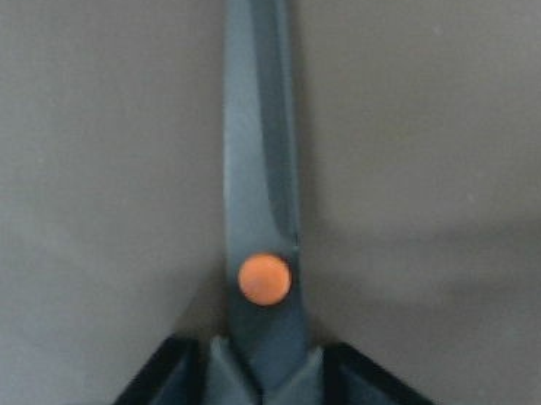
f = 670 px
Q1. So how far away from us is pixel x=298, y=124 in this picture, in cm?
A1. Approximately 13.2 cm.

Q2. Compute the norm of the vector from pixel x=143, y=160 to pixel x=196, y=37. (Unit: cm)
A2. It comes to 2.7 cm.

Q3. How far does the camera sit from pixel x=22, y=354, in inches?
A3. I'd estimate 5.7 in.

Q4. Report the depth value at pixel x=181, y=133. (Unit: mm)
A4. Estimated at 133 mm.

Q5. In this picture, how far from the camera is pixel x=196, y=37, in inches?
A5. Approximately 5.0 in.

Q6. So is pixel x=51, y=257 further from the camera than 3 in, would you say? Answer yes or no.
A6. yes

